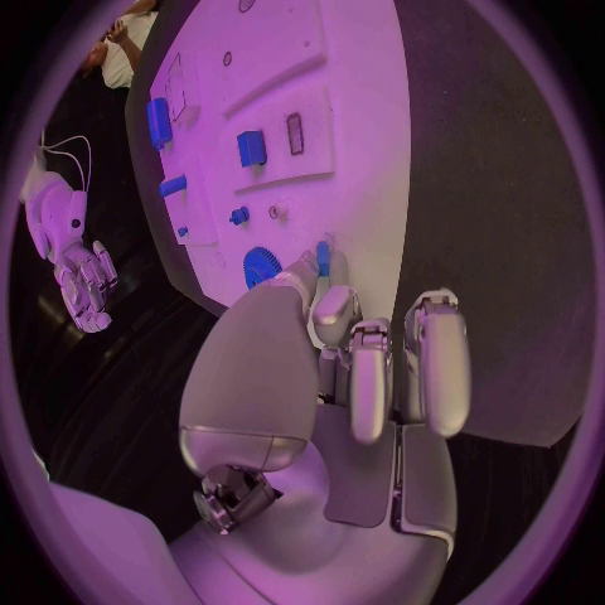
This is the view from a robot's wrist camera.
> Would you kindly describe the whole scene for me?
A robotic hand reaches over a pale table that looks pinkish-purple in the light, holding a small blue piece at its fingertips. Several other blue parts and light-coloured boards with cut-outs are laid out on the table. Another robotic hand is visible at the left, and part of a person in a light top can be seen at the upper left.
> what depth is the small blue peg at (323, 259) at
Give it in cm. Just the number.
13.9
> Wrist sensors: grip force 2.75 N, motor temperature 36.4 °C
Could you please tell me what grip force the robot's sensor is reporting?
The reported grip force is 2.75 N.
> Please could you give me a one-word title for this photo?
Robotics
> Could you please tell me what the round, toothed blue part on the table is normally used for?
A gear like that is normally used to pass turning motion from one part of a machine to another.
